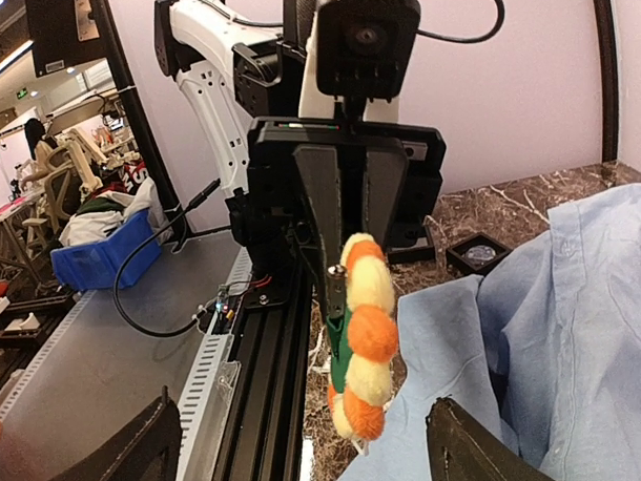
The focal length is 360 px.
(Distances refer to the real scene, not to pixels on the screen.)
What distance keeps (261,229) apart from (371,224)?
0.355 meters

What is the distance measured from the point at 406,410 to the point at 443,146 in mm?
236

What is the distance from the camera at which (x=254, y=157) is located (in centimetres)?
16.5

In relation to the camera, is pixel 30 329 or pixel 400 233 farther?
pixel 30 329

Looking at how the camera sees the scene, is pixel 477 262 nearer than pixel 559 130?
Yes

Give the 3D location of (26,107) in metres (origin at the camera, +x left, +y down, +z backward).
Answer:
(4.094, -1.866, -3.616)

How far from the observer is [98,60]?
690mm

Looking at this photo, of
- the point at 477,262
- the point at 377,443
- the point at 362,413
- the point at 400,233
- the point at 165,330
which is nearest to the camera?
the point at 362,413

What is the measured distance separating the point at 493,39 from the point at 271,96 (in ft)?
1.812

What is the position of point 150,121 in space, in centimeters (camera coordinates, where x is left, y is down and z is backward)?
(35.2, -24.9, -66.5)

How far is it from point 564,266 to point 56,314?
0.855 m

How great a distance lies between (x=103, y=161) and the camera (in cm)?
109.0

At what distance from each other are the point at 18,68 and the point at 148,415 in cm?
588.9

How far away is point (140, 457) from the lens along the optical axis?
0.066m

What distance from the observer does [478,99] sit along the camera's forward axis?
61.2 cm

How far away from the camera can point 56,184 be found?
2.135 metres

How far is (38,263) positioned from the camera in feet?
8.252

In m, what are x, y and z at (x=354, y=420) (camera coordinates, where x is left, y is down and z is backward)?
(-0.010, 0.051, -0.093)

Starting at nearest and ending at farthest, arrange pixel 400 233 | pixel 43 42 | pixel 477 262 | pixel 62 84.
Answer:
pixel 400 233, pixel 477 262, pixel 43 42, pixel 62 84

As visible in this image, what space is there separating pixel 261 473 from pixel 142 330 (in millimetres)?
262

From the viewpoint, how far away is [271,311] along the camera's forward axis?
0.484 meters

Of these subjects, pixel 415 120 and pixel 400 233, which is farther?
pixel 415 120

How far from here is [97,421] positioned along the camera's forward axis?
35.2 centimetres
